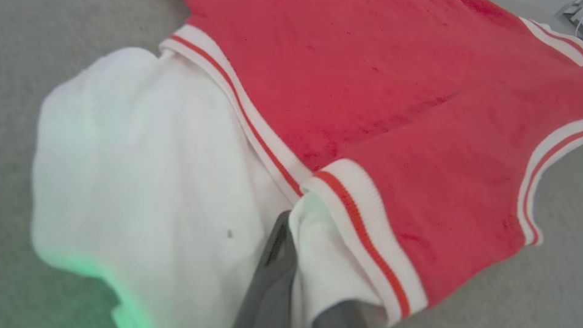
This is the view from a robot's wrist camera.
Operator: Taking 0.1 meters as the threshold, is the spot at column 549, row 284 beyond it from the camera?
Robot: yes
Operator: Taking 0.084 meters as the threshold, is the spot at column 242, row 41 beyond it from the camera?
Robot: yes
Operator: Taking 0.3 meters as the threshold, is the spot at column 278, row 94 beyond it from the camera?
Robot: no
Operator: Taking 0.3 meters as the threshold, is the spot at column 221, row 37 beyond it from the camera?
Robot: no
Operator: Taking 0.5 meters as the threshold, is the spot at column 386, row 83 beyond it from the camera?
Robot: no
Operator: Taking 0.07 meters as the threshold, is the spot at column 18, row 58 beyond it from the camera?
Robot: yes
